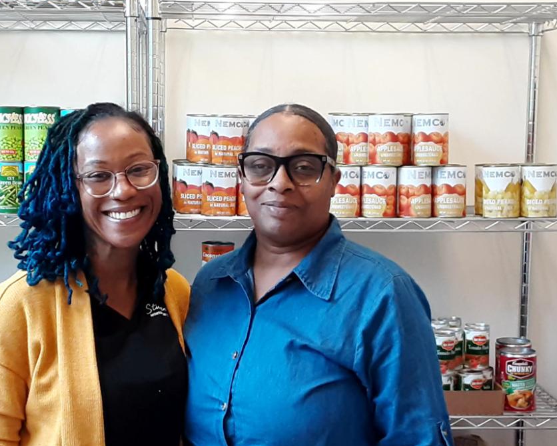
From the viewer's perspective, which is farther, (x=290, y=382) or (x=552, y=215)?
(x=552, y=215)

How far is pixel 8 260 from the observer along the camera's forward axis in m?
2.73

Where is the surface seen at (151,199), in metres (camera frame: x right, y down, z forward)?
(-0.22, -0.04, 1.64)

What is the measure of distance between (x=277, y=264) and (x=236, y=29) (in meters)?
1.24

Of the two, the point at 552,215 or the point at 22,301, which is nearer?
the point at 22,301

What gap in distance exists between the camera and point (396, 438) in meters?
1.53

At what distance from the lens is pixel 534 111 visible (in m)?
2.76

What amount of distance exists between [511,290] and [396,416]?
1370mm

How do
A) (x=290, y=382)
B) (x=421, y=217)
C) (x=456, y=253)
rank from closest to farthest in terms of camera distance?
(x=290, y=382) < (x=421, y=217) < (x=456, y=253)

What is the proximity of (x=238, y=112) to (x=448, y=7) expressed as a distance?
665mm

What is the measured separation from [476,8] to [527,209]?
0.51 meters

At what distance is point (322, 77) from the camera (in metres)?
2.74

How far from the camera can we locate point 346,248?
63.7 inches

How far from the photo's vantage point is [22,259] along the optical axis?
166 centimetres

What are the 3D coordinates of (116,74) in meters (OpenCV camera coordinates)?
(-0.45, -0.41, 2.70)

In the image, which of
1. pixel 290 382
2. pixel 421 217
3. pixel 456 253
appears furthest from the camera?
pixel 456 253

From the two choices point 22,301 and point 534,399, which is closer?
point 22,301

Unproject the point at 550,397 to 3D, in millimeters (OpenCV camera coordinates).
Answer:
(753, 485, 2685)

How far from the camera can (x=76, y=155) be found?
5.38ft

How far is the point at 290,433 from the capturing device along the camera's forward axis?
151cm

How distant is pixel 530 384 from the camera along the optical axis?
2442mm

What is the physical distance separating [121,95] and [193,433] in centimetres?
133

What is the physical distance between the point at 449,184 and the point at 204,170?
592mm
